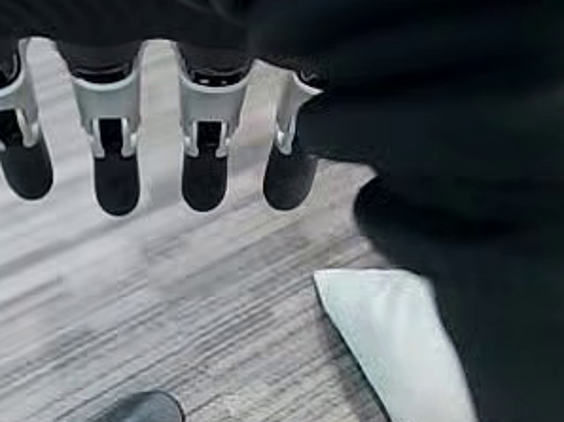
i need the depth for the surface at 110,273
665 mm or so.
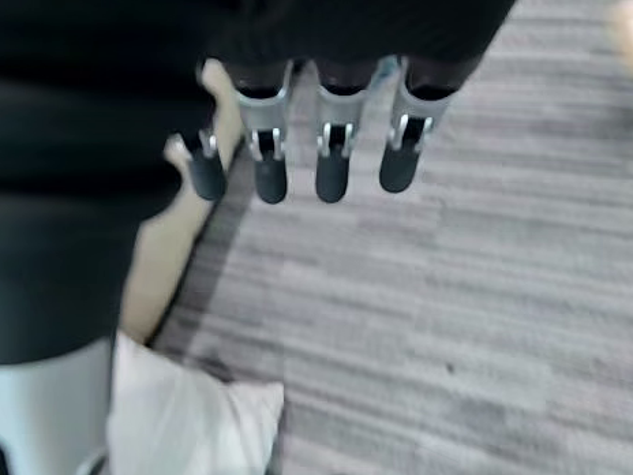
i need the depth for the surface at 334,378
630 mm or so.
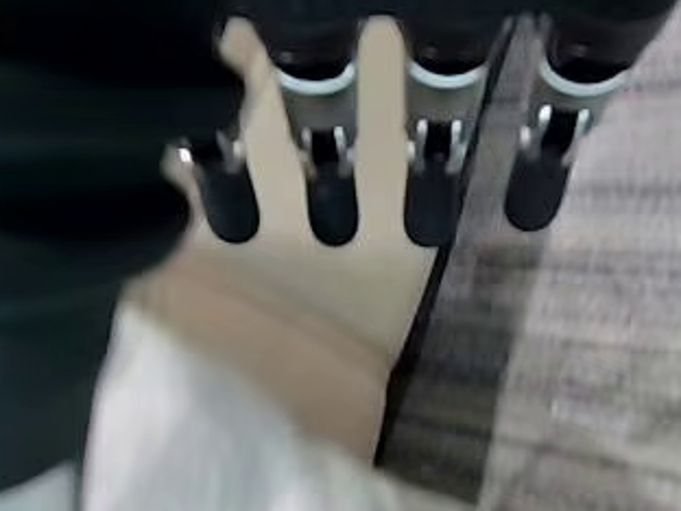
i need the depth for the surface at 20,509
62 mm or so.
